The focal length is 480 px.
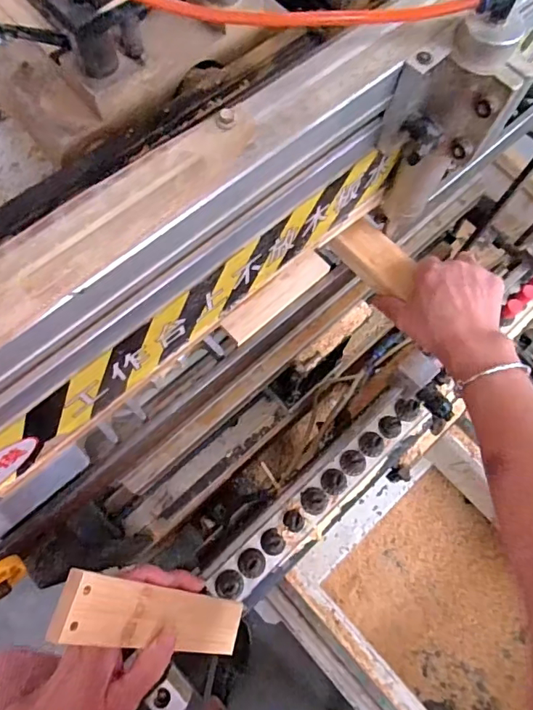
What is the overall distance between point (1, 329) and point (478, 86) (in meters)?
0.315

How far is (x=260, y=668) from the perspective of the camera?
3.901 ft

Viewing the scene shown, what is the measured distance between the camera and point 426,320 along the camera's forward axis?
16.82 inches

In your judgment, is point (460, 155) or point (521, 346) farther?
point (521, 346)

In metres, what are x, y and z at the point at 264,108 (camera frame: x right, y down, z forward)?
(-0.001, -0.137, 0.269)

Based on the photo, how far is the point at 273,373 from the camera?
2.087ft

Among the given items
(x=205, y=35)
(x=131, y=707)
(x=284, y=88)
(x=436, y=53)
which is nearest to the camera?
(x=284, y=88)

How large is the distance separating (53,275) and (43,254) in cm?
1.1

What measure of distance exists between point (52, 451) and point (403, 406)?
1.314 ft

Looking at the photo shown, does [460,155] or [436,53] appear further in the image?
[460,155]

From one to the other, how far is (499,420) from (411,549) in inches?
41.40

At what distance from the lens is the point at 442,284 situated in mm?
424

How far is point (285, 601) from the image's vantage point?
3.296ft

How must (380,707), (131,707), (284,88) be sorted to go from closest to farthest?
(284,88), (131,707), (380,707)

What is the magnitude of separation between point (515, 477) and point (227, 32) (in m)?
0.521

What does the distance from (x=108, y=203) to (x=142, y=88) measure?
0.349 m

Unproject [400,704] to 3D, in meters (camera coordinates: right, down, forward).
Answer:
(0.259, 0.677, 0.934)

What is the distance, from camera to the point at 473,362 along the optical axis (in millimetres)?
393

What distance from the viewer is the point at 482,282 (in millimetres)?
425

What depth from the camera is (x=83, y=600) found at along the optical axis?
1.021ft

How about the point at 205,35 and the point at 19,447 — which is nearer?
the point at 19,447

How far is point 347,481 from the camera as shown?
55.7cm

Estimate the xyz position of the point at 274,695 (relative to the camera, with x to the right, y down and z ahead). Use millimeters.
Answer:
(18, 824, 1168)
